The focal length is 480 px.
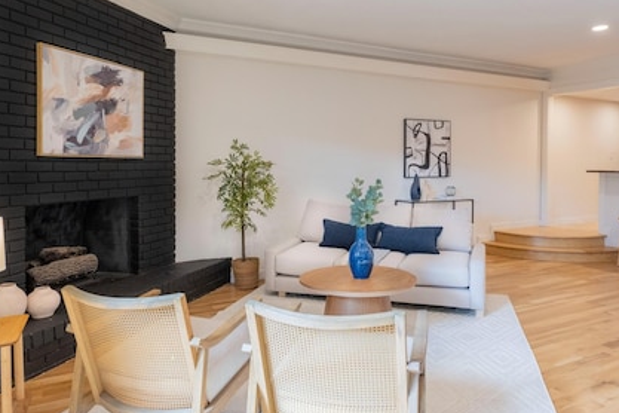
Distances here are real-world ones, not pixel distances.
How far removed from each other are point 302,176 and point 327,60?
1388mm

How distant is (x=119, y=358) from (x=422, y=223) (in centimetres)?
342

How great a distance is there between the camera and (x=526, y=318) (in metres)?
3.97

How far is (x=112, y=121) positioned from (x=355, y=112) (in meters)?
2.95

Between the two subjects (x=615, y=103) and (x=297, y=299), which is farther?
(x=615, y=103)

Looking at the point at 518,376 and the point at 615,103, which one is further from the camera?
the point at 615,103

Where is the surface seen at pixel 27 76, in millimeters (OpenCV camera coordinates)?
(-1916, -888, 3200)

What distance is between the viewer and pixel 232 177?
488 cm

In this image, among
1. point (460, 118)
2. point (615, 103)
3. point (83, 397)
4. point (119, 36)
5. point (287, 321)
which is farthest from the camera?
point (615, 103)

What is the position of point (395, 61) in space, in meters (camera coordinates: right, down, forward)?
(1.09, -1.85, 5.92)

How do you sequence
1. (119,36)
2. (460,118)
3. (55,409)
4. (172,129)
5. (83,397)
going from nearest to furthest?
(83,397) < (55,409) < (119,36) < (172,129) < (460,118)

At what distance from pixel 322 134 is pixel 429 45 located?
1706 millimetres

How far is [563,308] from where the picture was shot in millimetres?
4247

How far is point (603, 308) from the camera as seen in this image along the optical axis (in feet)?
13.9

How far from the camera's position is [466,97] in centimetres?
664

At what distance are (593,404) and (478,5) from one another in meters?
3.25

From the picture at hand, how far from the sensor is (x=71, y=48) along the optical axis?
3.52 metres

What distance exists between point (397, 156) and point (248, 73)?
2.23 m

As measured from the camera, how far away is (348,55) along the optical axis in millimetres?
5617

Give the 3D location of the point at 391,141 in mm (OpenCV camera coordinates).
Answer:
(1062, -851, 6146)

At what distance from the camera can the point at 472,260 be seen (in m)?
4.06

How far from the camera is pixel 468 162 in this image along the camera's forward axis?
22.2ft

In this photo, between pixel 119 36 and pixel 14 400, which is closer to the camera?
pixel 14 400
